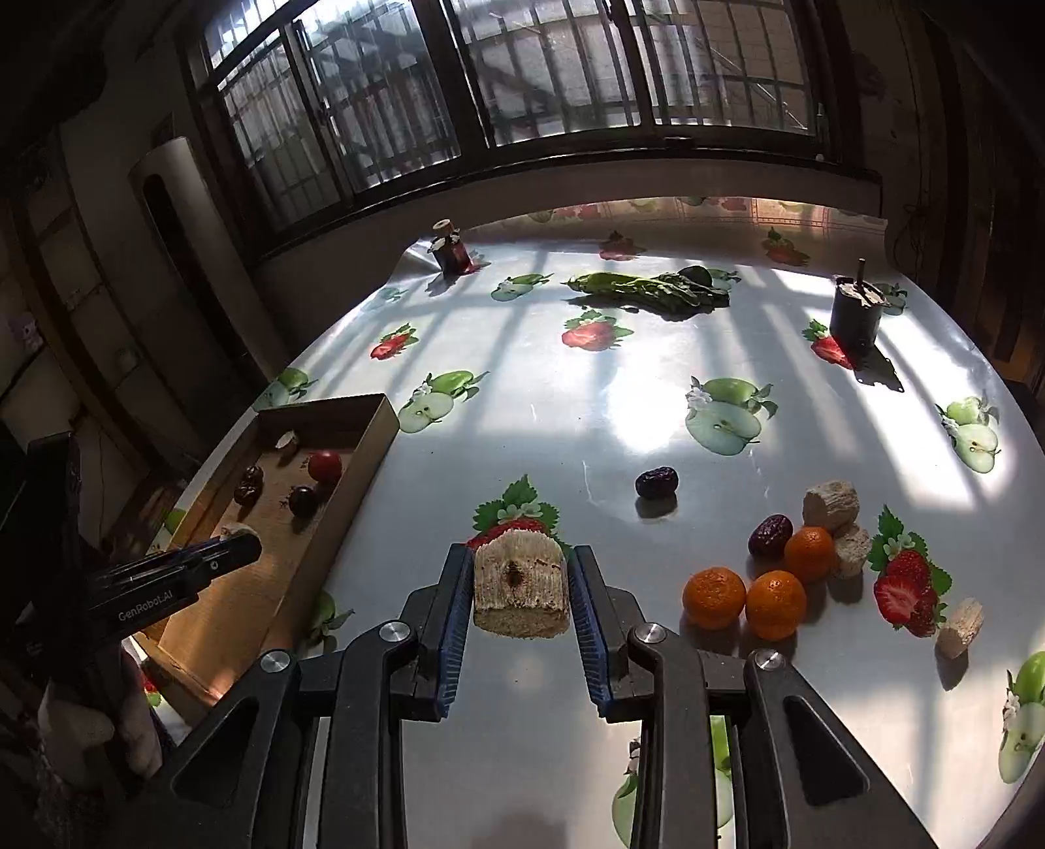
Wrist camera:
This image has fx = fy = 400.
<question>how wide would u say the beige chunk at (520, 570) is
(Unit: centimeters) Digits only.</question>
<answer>2.4</answer>
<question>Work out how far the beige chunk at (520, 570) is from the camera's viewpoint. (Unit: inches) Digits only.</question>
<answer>3.8</answer>
